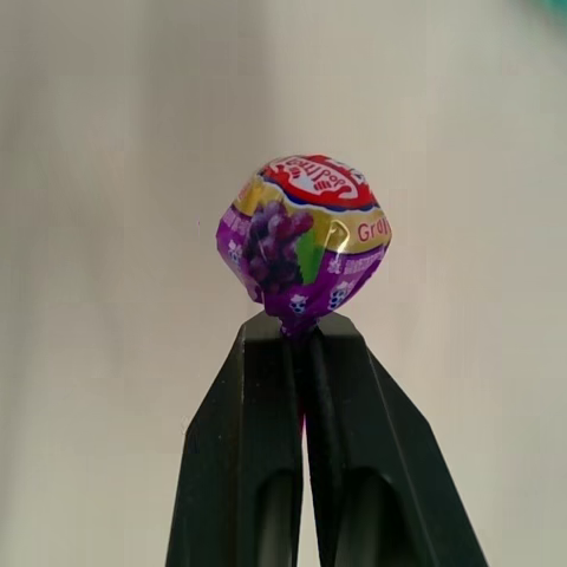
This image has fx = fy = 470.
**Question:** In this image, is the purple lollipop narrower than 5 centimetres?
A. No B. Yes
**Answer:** B. Yes

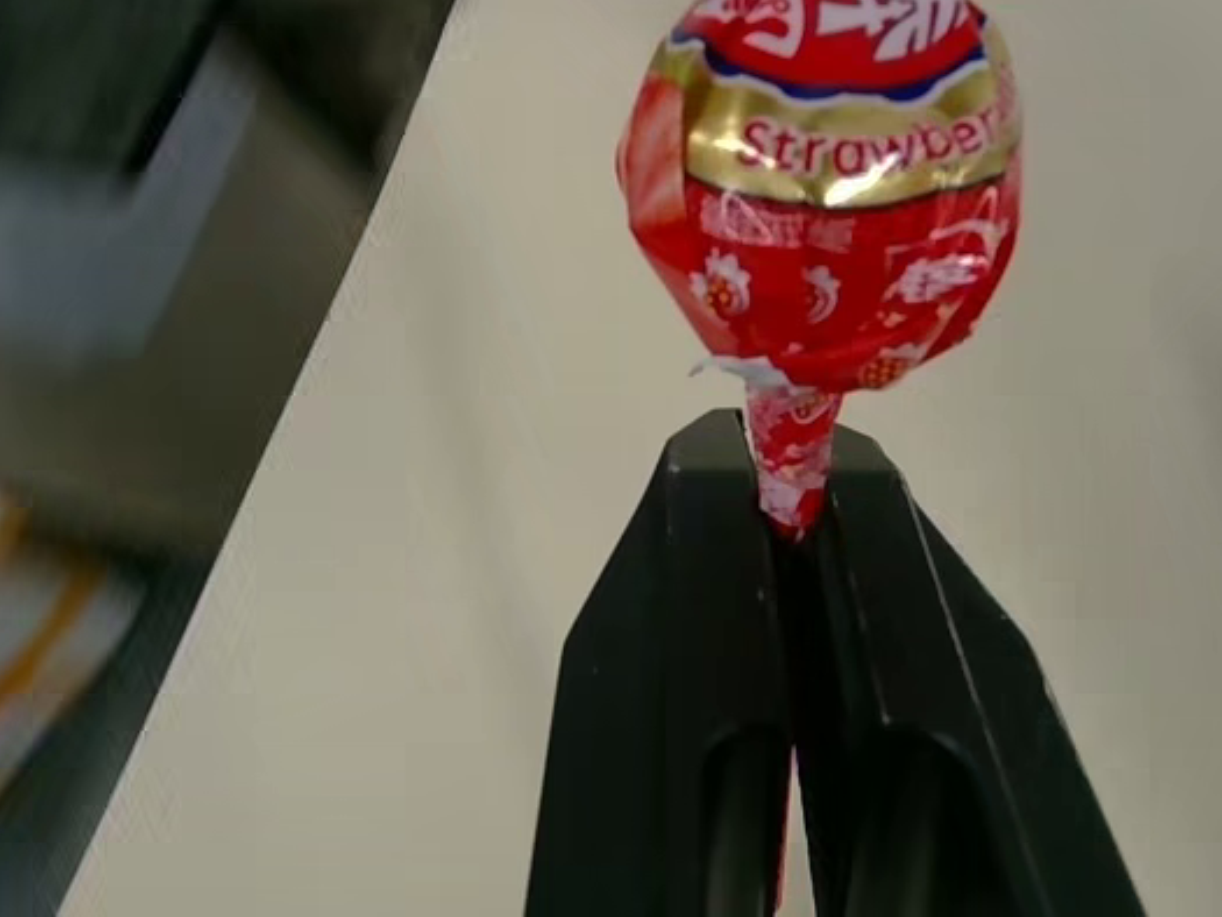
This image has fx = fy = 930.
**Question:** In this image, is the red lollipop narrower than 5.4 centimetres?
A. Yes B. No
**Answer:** A. Yes

